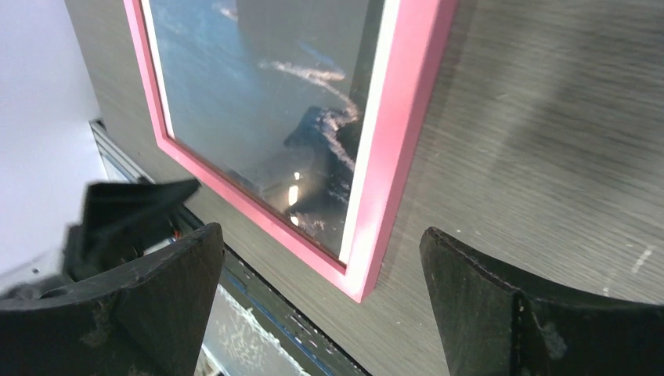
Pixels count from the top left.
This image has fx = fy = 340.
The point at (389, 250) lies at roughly 26.2 cm from the camera.
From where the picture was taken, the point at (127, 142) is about 59.2 cm away.
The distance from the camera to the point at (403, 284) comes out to 26.8 cm.
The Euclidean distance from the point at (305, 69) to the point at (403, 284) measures 17.9 cm.
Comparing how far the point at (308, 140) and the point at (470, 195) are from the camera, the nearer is the point at (470, 195).
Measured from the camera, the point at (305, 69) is 23.9 cm away.
